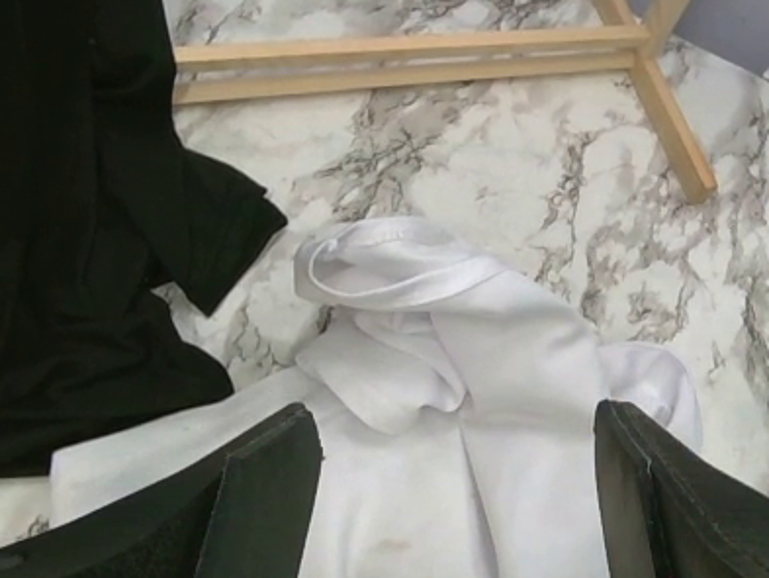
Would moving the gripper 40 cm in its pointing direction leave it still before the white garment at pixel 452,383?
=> No.
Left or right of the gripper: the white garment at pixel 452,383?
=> Left.
